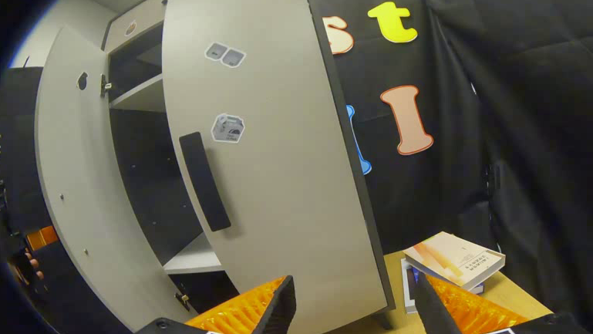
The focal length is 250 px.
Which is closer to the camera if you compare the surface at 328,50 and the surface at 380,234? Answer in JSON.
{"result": "surface at 328,50"}
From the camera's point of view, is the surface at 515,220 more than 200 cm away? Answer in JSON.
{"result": false}
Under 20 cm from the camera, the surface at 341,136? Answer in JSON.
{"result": false}
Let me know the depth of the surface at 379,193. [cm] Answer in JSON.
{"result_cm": 89.1}
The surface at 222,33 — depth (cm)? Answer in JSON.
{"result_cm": 33.8}
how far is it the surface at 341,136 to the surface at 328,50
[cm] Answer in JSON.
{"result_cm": 16.6}
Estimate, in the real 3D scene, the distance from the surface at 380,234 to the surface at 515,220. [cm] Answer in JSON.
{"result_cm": 59.0}
